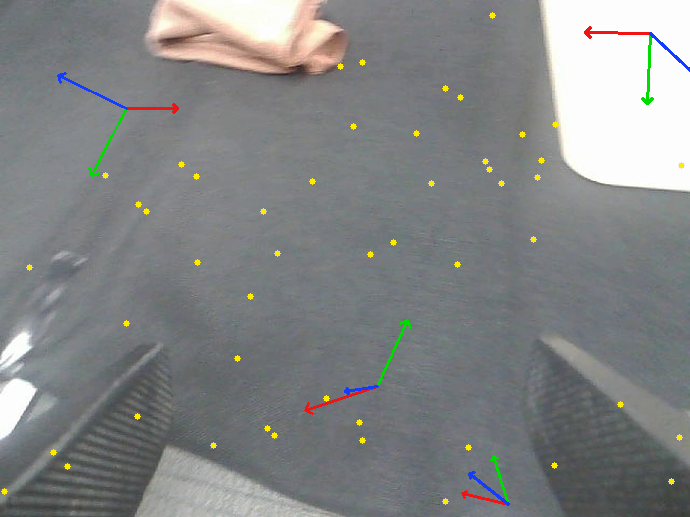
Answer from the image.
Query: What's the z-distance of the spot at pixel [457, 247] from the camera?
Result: around 32.2 centimetres
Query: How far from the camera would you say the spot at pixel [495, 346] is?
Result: around 29.1 centimetres
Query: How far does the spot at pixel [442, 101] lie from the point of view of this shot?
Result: around 38.1 centimetres
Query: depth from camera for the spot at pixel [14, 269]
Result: around 32.5 centimetres
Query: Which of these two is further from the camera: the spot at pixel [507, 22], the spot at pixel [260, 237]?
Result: the spot at pixel [507, 22]
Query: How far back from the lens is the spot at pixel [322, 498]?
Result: around 25.8 centimetres
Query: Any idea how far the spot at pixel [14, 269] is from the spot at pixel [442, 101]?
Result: around 29.5 centimetres
